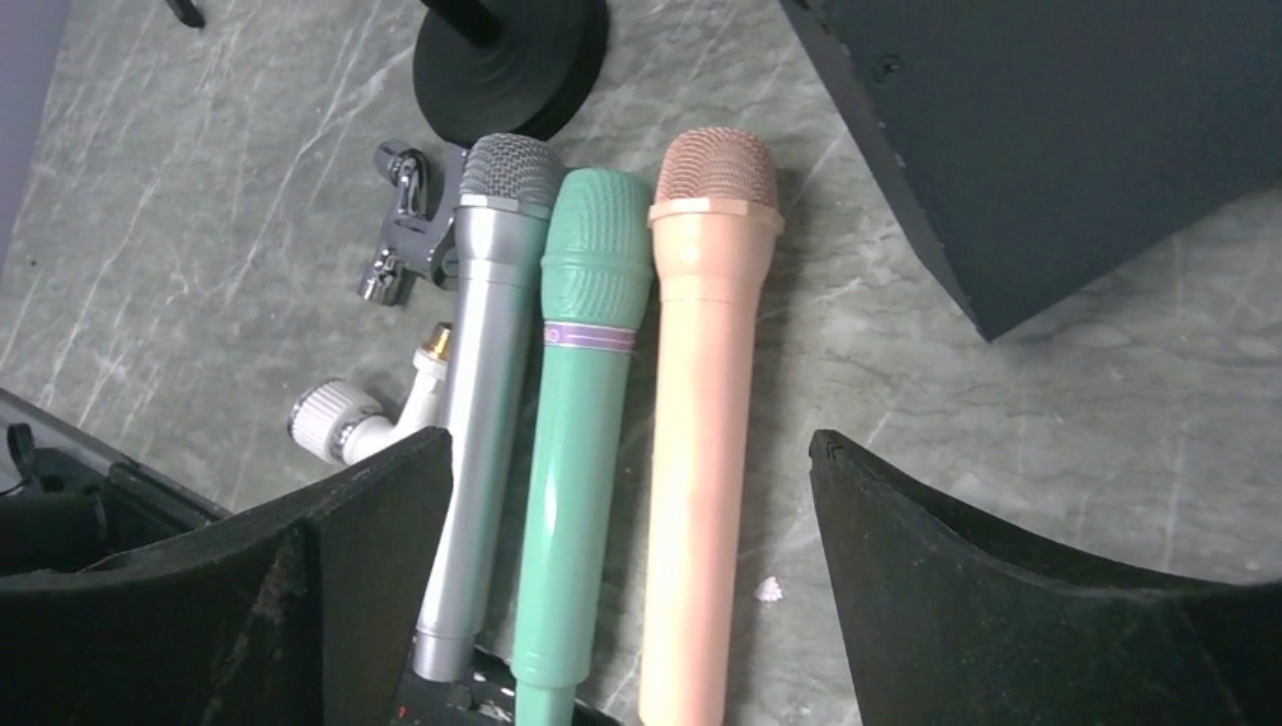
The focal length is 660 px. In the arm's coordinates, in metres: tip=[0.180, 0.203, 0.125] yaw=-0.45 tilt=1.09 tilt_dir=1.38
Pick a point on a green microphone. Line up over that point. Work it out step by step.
Green microphone: at (599, 257)
Going straight down, the gripper lands at: (774, 451)
Gap right in the picture ≈ -0.052 m
Gap up in the picture ≈ 0.071 m
Picture right, in the arm's axes = (cos(yaw), sin(yaw)) = (cos(-0.45), sin(-0.45)) = (0.900, -0.435)
Picture up, in the arm's axes = (-sin(yaw), cos(yaw)) = (0.435, 0.900)
Move = gap right × picture right + gap up × picture up = -0.052 × (0.900, -0.435) + 0.071 × (0.435, 0.900) = (-0.016, 0.087) m
Target = tip + move = (0.180, 0.203) + (-0.016, 0.087) = (0.164, 0.290) m
Distance to move = √((-0.016)² + 0.087²) = 0.088 m
Lined up before moving (within 0.02 m)? 0.088 ≥ 0.02, so no
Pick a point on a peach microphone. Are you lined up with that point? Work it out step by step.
Peach microphone: at (714, 215)
Going straight down, the gripper lands at: (774, 451)
Gap right in the picture ≈ -0.004 m
Gap up in the picture ≈ 0.078 m
Picture right, in the arm's axes = (cos(yaw), sin(yaw)) = (cos(-0.45), sin(-0.45)) = (0.900, -0.435)
Picture up, in the arm's axes = (-sin(yaw), cos(yaw)) = (0.435, 0.900)
Move = gap right × picture right + gap up × picture up = -0.004 × (0.900, -0.435) + 0.078 × (0.435, 0.900) = (0.030, 0.072) m
Target = tip + move = (0.180, 0.203) + (0.030, 0.072) = (0.210, 0.275) m
Distance to move = √(0.030² + 0.072²) = 0.078 m
Lined up (within 0.02 m)? 0.078 ≥ 0.02, so no
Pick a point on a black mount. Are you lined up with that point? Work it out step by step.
Black mount: at (510, 53)
Going straight down, the gripper lands at: (774, 451)
Gap right in the picture ≈ -0.112 m
Gap up in the picture ≈ 0.184 m
Picture right, in the arm's axes = (cos(yaw), sin(yaw)) = (cos(-0.45), sin(-0.45)) = (0.900, -0.435)
Picture up, in the arm's axes = (-sin(yaw), cos(yaw)) = (0.435, 0.900)
Move = gap right × picture right + gap up × picture up = -0.112 × (0.900, -0.435) + 0.184 × (0.435, 0.900) = (-0.021, 0.214) m
Target = tip + move = (0.180, 0.203) + (-0.021, 0.214) = (0.159, 0.417) m
Distance to move = √((-0.021)² + 0.214²) = 0.215 m
Lined up (within 0.02 m)? 0.215 ≥ 0.02, so no
